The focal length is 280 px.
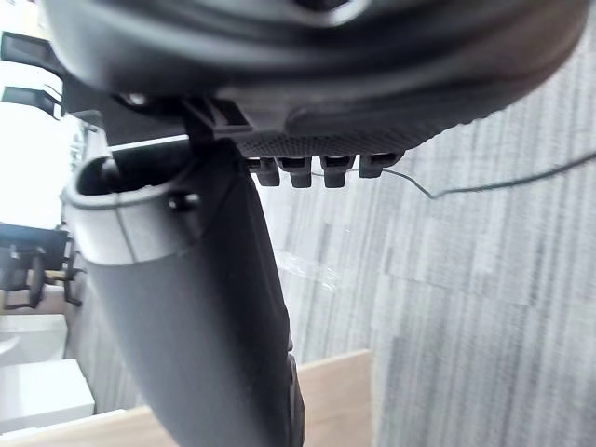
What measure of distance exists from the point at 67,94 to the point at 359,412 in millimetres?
691

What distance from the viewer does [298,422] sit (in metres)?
0.10

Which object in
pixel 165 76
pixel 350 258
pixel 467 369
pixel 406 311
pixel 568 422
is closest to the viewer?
pixel 165 76

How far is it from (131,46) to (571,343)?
2.221 ft

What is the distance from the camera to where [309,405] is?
0.48 metres

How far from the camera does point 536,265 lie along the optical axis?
0.52 metres

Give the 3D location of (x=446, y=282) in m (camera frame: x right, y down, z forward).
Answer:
(0.312, 0.121, 0.614)

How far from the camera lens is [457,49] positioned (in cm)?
4.3

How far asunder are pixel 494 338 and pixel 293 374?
1.980 feet

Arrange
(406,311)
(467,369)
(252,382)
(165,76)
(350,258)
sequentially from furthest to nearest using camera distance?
(350,258) > (406,311) > (467,369) > (252,382) > (165,76)

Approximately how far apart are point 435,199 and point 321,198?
1.150ft

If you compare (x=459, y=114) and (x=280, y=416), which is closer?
(x=459, y=114)

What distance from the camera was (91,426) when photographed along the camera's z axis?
26.7 centimetres

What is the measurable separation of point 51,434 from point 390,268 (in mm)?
650

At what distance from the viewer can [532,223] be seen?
1.740 feet

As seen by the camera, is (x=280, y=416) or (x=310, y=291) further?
(x=310, y=291)

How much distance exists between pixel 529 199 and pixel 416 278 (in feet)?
0.89

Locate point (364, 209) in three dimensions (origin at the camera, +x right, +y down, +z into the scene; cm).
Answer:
(17.1, -4.8, 79.0)

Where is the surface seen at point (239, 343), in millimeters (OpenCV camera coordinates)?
(-15, 27, 64)

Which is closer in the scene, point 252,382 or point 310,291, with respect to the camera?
point 252,382

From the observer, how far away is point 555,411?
46.4cm

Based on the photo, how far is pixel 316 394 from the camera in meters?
0.49

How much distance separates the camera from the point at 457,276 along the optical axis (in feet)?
1.97
